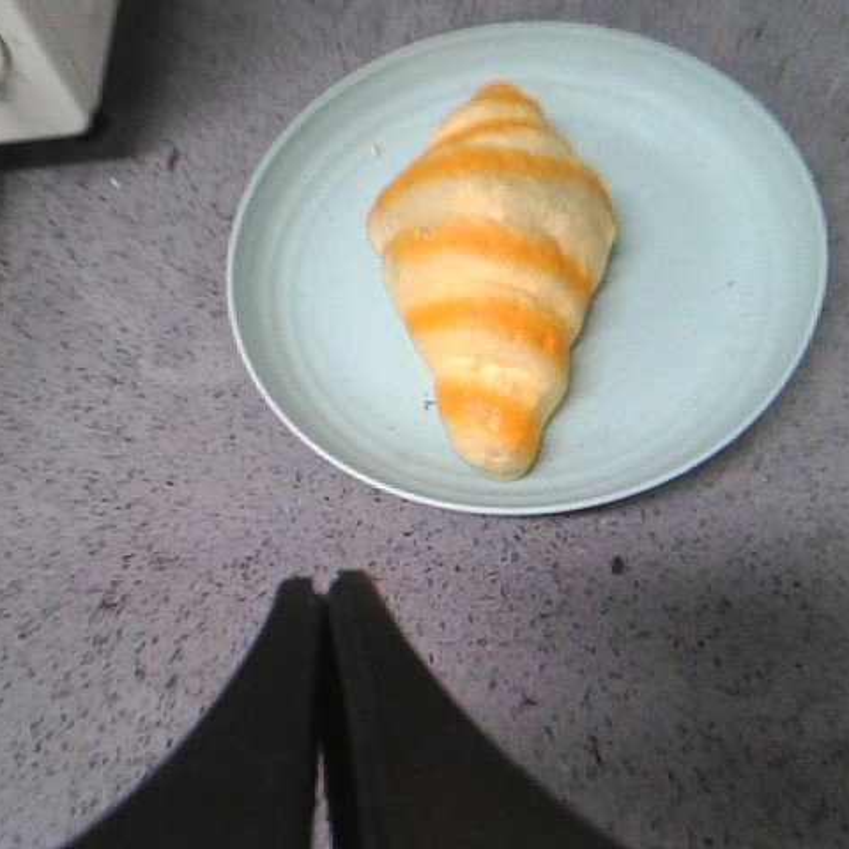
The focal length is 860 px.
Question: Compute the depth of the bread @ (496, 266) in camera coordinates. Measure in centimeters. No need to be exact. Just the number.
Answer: 28

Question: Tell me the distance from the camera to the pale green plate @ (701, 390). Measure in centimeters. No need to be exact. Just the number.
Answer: 28

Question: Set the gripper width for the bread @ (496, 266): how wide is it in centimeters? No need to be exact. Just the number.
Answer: 8

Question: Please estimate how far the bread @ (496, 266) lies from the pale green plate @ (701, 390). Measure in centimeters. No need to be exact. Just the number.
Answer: 8

